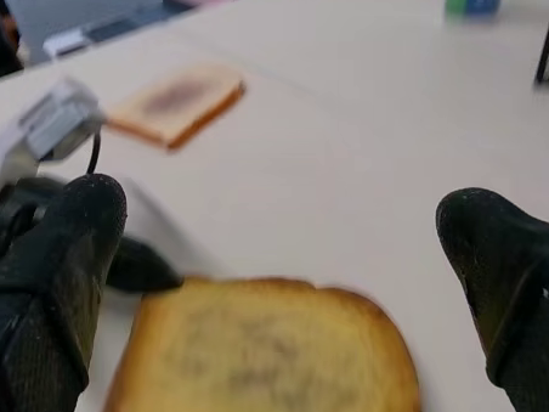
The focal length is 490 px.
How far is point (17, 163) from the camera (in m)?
0.246
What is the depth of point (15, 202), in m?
0.244
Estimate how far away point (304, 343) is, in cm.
22.7
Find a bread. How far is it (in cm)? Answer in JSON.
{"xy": [260, 372], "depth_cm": 21.9}
